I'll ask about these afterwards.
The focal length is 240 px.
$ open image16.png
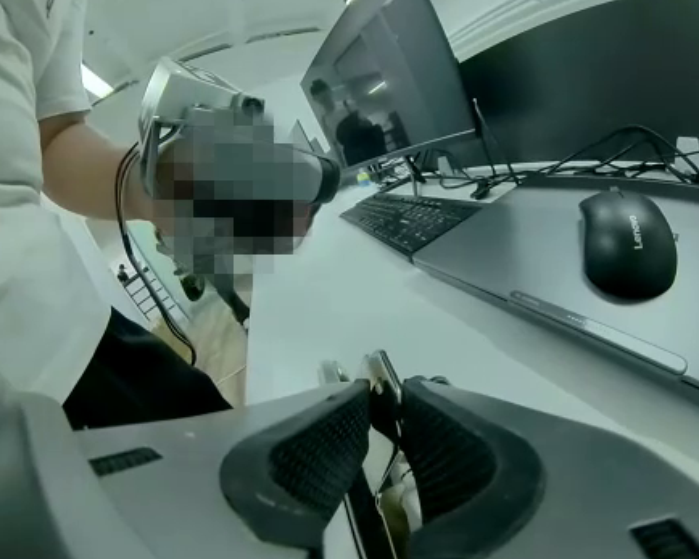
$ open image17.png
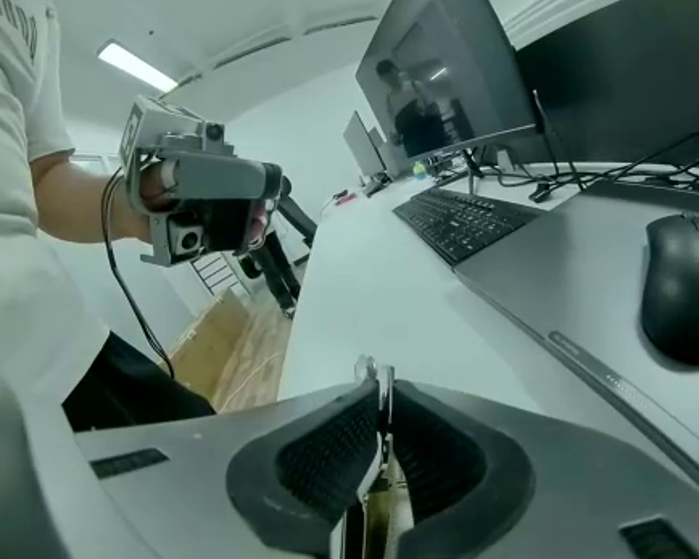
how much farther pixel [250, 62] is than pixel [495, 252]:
279.9 cm
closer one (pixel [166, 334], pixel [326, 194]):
pixel [166, 334]
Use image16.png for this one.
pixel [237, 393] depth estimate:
151.8 cm
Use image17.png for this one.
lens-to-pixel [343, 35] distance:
291.8 cm
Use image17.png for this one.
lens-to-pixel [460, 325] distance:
19.2 cm
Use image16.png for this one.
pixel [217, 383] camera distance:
173.4 cm
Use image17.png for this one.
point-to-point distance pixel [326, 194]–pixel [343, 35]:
272.0 cm
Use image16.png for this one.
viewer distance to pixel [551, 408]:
9.6 cm
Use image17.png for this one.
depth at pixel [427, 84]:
41.7 cm
